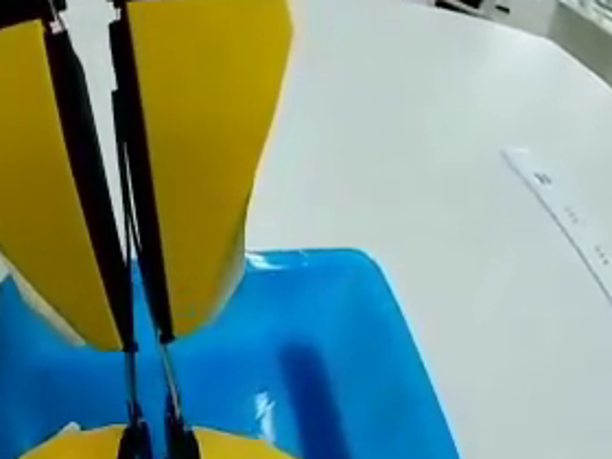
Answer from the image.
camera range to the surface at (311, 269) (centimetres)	15.6
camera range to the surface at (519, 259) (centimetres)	27.3
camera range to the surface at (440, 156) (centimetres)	33.8
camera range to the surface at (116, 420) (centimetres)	14.2
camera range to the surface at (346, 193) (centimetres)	27.3
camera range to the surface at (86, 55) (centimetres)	34.0
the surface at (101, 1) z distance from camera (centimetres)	45.8
